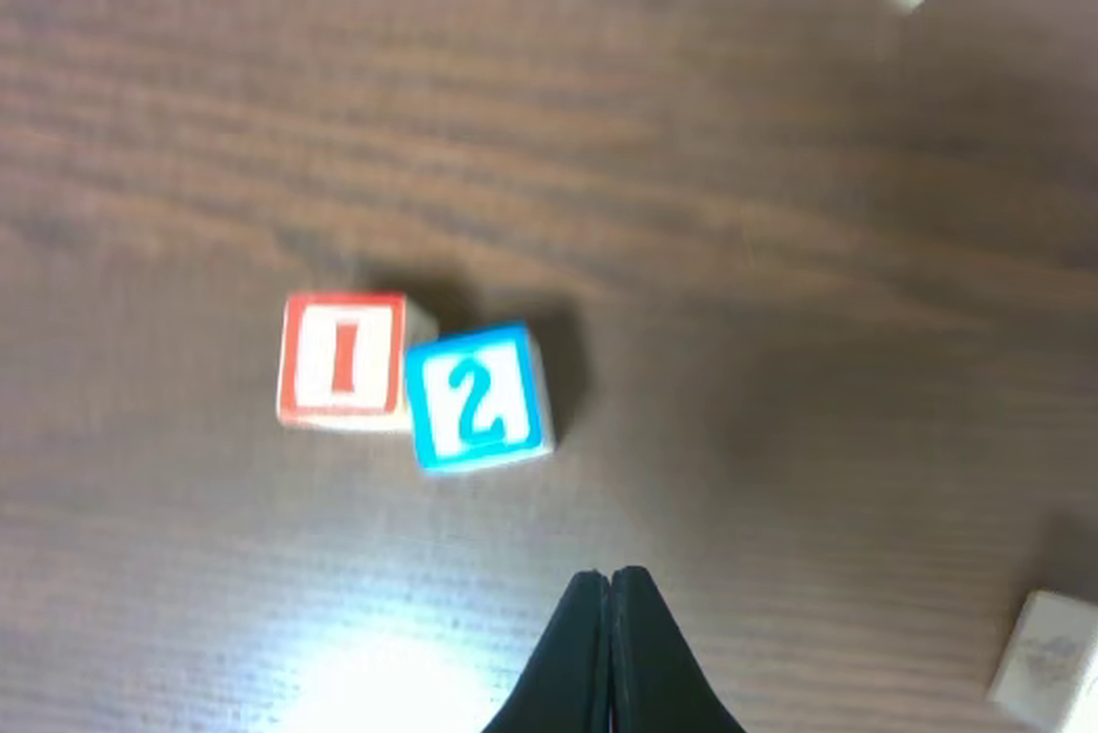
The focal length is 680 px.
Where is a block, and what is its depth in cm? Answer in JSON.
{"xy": [349, 330], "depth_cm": 16.3}
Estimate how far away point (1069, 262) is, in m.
0.189
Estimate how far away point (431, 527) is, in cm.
18.5
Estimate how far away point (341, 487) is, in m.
0.188
